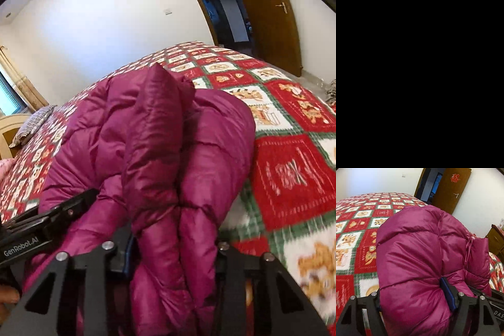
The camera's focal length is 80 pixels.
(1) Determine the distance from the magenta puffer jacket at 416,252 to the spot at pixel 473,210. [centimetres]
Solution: around 196.9 cm
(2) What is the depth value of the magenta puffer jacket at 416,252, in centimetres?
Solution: around 9.4 cm
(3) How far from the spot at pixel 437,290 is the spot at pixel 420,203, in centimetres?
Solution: around 68.3 cm
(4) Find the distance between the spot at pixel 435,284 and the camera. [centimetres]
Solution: around 9.3 cm
